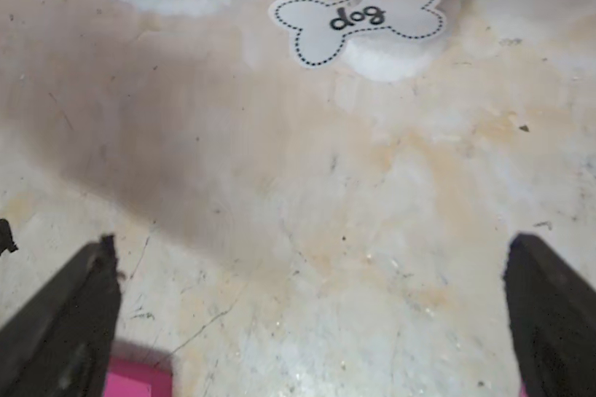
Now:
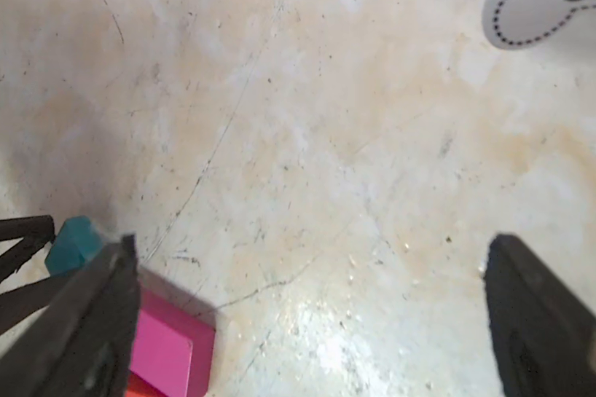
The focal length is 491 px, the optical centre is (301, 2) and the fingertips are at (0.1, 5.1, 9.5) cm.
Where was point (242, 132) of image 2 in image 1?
[179, 189]
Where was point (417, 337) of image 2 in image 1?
[330, 327]
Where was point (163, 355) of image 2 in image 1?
out of view
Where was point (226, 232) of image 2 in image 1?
[174, 281]
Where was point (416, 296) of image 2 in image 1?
[326, 293]
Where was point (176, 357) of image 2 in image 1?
out of view
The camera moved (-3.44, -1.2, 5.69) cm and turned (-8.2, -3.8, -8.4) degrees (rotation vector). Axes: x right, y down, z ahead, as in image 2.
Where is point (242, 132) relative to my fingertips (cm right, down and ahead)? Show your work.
Same point in image 1: (179, 189)
Lens distortion: small
Corrected for the turn = (179, 189) rotated by (8.2, 3.8, 8.4) degrees = (198, 94)
Parallax in x = 198 - 242 = -44 px
Pixels from centre = 198 - 301 = -103 px
Depth = (focal length * move right - pixels from centre * move ahead) / parallax = (491 * (-3.44) - (-103) * 5.69) / (-44) = (-1689.04 - (-586.07)) / (-44) = -1102.97 / (-44) = 25.1 cm
Right of the camera ~ -3.0 cm
Down from the camera ~ 6.2 cm
Offset = (right, down, depth) - fingertips = (-3.0, 6.2, 25.1) - (0.1, 5.1, 9.5) = (-3.1, 1.1, 15.6) cm
Between the fingers? no
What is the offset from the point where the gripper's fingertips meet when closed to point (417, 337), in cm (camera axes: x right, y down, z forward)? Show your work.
Same point in image 1: (330, 327)
Lens distortion: small
Corrected for the turn = (330, 327) rotated by (8.2, 3.8, 8.4) degrees = (320, 238)
Parallax in y = 238 - 337 = -99 px
Pixels from centre = 238 - 2 = 236 px
Depth = (focal length * move down - pixels from centre * move ahead) / parallax = (491 * (-1.2) - 236 * 5.69) / (-99) = (-589.2 - 1342.84) / (-99) = -1932.04 / (-99) = 19.5 cm
Right of the camera ~ 4.6 cm
Down from the camera ~ 12.4 cm
Offset = (right, down, depth) - fingertips = (4.6, 12.4, 19.5) - (0.1, 5.1, 9.5) = (4.5, 7.3, 10.0) cm
Between the fingers? no
